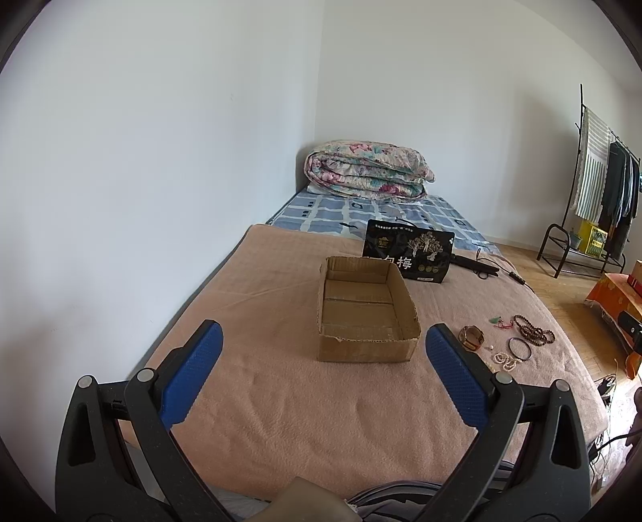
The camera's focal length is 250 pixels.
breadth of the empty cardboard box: 193 millimeters
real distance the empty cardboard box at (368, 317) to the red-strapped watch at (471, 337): 234 millimeters
